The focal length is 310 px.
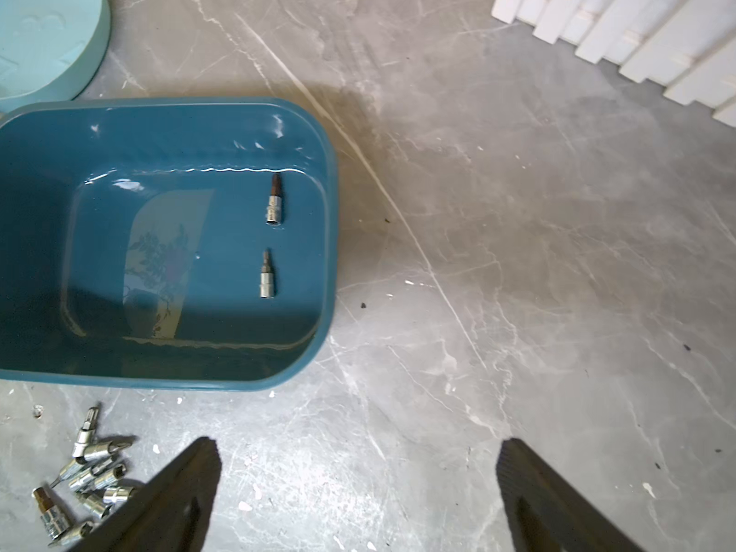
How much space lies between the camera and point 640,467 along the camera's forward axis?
0.23m

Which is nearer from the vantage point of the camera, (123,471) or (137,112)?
(137,112)

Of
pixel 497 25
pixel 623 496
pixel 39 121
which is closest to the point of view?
pixel 39 121

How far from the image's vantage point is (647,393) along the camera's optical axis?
9.16 inches

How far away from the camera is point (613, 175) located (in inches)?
9.84

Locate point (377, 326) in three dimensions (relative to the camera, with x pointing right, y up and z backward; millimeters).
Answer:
(7, -36, -241)

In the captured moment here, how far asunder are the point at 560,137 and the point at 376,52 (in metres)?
0.16

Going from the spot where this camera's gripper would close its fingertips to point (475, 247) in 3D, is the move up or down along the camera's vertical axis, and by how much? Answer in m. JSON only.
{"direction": "up", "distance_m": 0.071}

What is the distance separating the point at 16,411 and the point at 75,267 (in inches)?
4.69

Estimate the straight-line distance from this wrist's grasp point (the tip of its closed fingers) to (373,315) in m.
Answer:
0.15

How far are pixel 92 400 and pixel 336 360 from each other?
20.3cm

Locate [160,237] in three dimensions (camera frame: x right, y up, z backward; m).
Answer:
(-0.173, 0.030, -0.250)

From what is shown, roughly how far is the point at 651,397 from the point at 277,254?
0.29 meters

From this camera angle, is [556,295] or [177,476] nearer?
[177,476]

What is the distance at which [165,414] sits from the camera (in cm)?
23.7

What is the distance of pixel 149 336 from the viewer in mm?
242

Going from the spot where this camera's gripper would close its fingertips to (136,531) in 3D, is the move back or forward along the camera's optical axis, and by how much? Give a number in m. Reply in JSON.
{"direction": "back", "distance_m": 0.035}

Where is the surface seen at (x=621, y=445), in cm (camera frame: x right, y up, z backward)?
(17.8, -11.2, -22.9)

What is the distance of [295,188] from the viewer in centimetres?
24.9

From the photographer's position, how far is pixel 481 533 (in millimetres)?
224

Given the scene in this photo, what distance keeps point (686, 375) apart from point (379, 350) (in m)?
0.22

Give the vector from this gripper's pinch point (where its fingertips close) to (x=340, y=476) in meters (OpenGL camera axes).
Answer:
(-0.016, -0.088, -0.135)

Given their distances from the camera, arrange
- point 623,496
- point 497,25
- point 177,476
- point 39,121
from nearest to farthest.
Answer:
point 177,476 < point 39,121 < point 623,496 < point 497,25

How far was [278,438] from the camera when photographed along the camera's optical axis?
0.23 metres

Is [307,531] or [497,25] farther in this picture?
[497,25]

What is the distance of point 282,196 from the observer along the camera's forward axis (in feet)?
0.82

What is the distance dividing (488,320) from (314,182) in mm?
168
